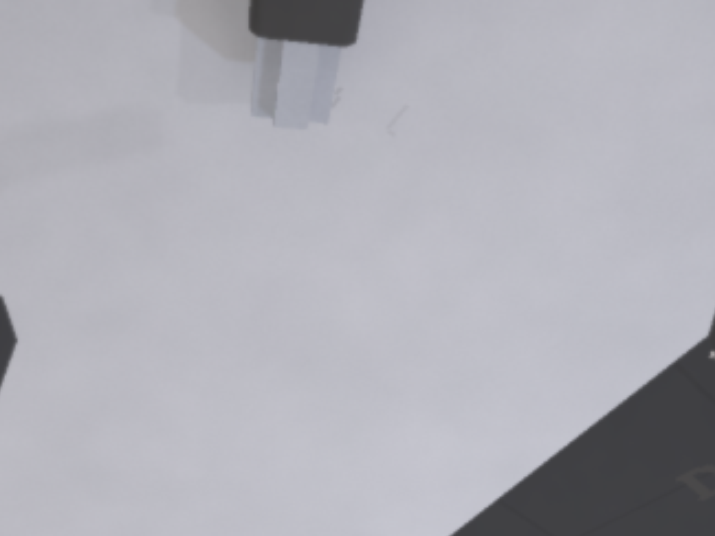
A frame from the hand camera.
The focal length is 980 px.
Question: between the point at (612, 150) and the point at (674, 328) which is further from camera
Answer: the point at (674, 328)

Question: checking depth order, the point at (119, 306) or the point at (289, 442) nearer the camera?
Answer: the point at (119, 306)

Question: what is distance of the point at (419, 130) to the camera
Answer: 16.1 cm

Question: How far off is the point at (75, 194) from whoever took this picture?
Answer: 16.5 cm

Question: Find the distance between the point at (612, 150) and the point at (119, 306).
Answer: 9.4 cm

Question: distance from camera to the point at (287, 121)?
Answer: 14.3 cm

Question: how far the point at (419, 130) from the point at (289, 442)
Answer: 8.5 cm

